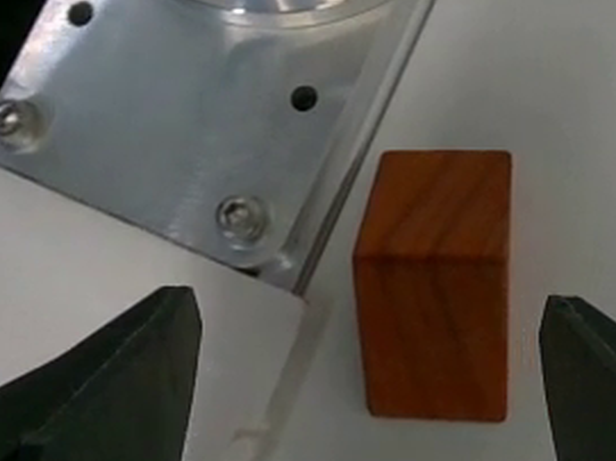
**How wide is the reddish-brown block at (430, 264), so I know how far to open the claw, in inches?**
Roughly 1.1 inches

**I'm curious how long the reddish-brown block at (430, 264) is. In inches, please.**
Roughly 2.2 inches

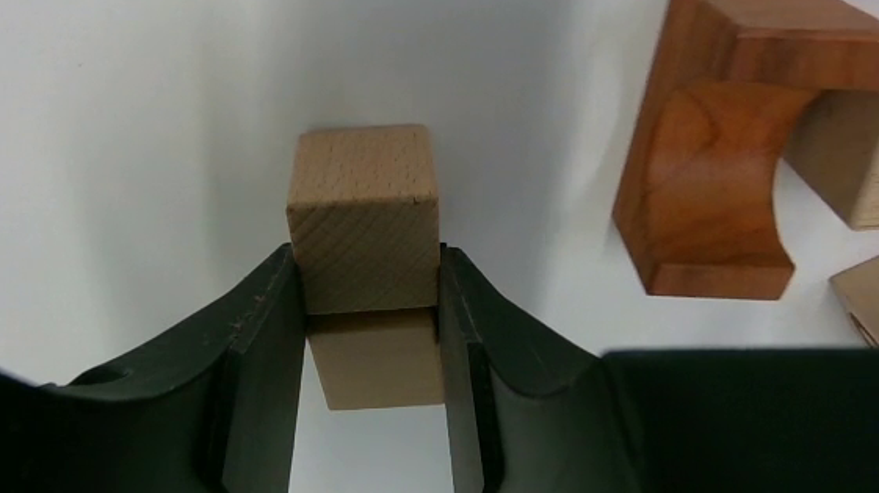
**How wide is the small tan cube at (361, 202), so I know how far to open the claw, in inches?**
Roughly 1.2 inches

